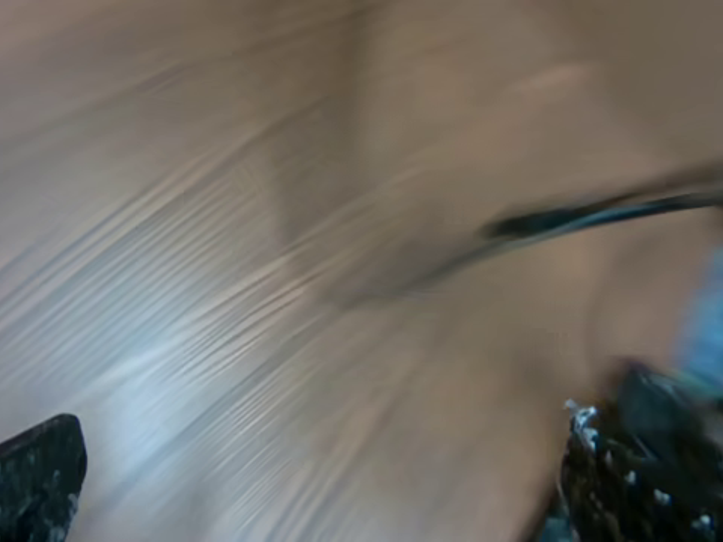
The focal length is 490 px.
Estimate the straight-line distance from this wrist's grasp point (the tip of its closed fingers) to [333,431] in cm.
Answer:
36.0

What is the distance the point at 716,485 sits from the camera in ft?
1.282

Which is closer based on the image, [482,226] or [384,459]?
[384,459]

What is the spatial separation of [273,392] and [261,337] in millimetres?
49

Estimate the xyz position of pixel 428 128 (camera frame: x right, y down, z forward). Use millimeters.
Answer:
(84, -181, 630)

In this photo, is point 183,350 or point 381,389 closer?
point 183,350

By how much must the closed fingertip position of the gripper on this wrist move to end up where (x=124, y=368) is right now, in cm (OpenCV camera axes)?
(-18.1, 4.3, 28.0)

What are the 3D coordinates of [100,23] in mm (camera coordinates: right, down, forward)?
(-260, -246, 467)

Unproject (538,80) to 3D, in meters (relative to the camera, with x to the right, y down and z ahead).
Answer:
(0.277, -0.299, 0.785)

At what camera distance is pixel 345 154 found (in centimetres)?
55.2

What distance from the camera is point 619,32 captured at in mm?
836

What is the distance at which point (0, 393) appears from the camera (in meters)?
0.331

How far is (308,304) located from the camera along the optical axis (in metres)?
0.468

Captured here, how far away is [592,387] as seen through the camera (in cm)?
60.6

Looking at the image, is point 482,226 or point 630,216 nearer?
point 482,226

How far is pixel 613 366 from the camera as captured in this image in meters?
0.636

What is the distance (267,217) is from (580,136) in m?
0.553

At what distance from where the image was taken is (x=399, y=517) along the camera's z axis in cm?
43.9

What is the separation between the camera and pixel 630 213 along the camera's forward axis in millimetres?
772

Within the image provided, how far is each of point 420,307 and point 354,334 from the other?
8.8 centimetres

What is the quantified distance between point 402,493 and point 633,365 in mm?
380

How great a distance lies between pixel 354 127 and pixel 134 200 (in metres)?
0.267

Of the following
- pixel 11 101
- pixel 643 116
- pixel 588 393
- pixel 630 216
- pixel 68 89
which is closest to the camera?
pixel 11 101

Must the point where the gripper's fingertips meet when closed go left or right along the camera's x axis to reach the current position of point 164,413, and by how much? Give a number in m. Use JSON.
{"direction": "left", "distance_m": 0.149}

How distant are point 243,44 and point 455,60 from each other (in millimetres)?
317

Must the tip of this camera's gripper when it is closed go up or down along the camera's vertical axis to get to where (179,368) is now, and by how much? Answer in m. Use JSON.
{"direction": "down", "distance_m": 0.046}

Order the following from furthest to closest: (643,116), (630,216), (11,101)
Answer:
(643,116) → (630,216) → (11,101)
